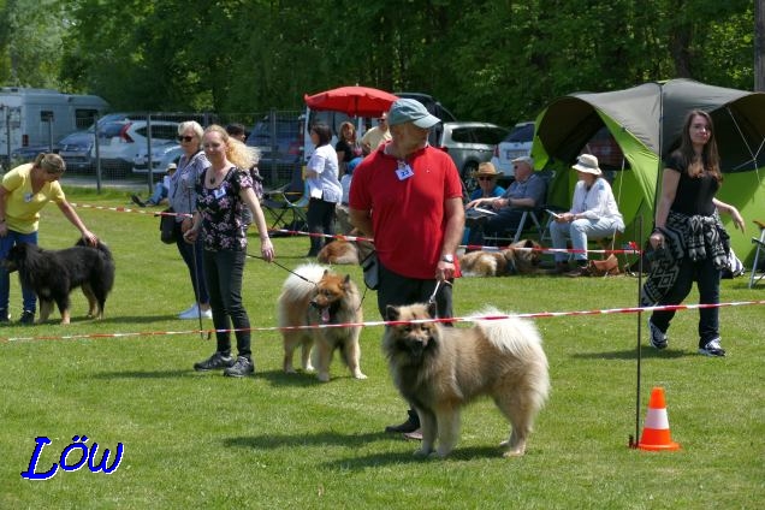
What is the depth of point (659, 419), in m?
6.363
